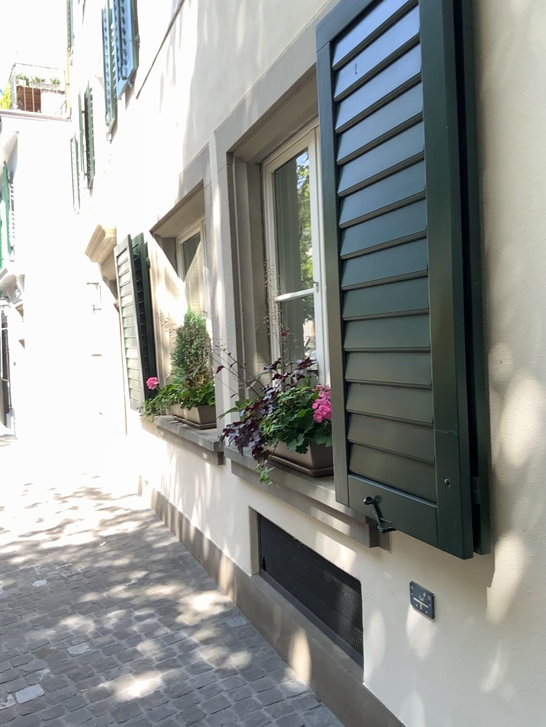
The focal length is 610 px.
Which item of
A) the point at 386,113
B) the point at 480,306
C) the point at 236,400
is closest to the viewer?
the point at 480,306

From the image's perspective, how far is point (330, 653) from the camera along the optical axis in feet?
7.63

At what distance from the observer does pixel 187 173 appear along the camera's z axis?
3701 millimetres

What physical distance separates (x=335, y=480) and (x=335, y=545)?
0.37m

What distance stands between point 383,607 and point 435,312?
3.42 feet

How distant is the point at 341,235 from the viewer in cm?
186

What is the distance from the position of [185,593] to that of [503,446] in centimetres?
260

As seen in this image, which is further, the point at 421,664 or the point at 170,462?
the point at 170,462

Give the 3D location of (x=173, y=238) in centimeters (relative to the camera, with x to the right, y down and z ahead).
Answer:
(-79, -96, 476)

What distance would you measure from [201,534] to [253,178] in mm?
2236

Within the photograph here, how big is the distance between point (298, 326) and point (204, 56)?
5.29 feet

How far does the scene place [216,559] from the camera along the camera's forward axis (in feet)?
12.2

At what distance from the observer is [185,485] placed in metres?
4.31

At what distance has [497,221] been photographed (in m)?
1.40

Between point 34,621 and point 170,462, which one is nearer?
point 34,621

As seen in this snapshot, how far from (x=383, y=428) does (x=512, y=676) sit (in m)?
0.67

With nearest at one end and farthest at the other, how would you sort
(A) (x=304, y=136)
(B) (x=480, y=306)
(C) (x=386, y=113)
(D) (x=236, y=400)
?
(B) (x=480, y=306) → (C) (x=386, y=113) → (A) (x=304, y=136) → (D) (x=236, y=400)

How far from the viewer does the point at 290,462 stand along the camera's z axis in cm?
231

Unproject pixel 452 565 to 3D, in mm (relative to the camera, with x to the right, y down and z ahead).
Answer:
(481, 552, 1642)

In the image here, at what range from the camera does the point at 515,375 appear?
1377 millimetres

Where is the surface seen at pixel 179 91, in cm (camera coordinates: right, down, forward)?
(-61, -174, 391)

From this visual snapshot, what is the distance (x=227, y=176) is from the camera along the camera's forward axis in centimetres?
314

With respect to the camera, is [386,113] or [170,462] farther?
[170,462]
